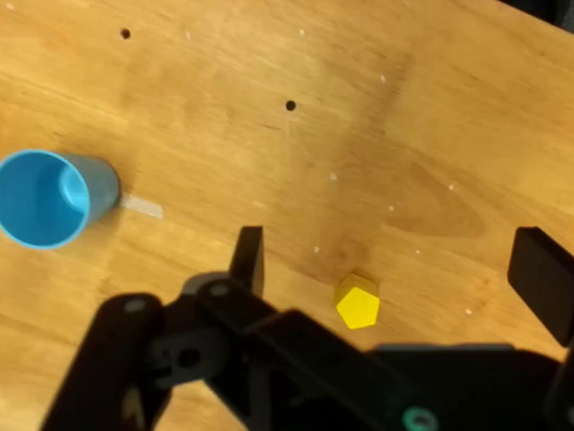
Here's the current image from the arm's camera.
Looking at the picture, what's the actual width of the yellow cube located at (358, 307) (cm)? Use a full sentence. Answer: In reality, the yellow cube located at (358, 307) is 3.9 cm wide.
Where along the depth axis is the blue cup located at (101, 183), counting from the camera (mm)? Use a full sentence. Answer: Relative to the camera, the blue cup located at (101, 183) sits at a depth of 389 mm.
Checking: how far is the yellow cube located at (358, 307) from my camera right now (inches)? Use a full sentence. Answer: The depth of the yellow cube located at (358, 307) is 16.2 in.
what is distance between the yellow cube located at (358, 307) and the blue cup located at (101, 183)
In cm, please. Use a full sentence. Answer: The direct distance between the yellow cube located at (358, 307) and the blue cup located at (101, 183) works out to 24.7 cm.
